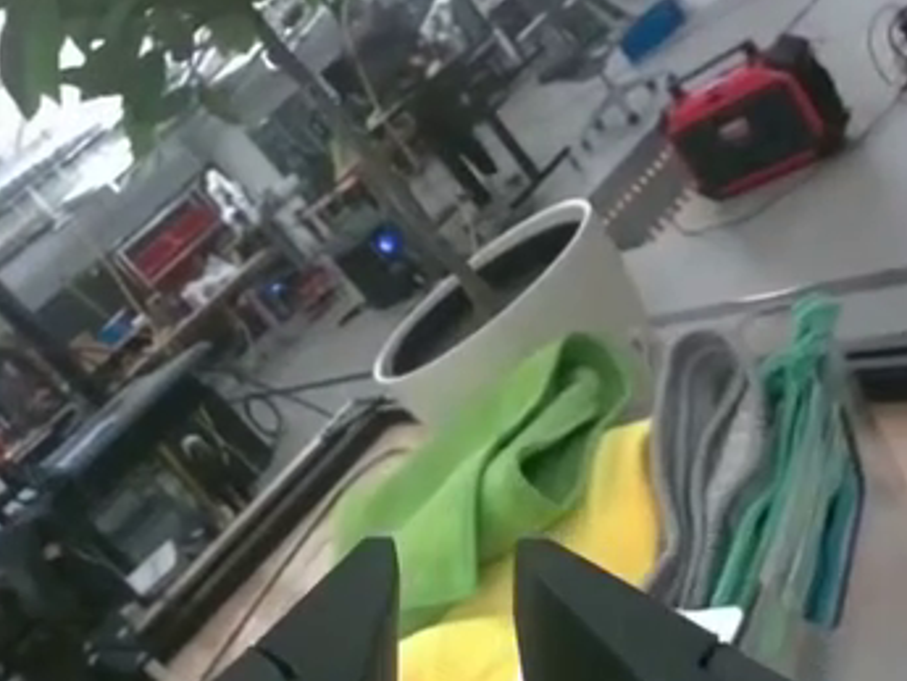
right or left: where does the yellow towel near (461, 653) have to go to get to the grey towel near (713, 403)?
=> right
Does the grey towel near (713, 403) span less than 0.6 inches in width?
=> no
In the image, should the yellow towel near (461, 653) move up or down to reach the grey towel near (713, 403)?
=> up
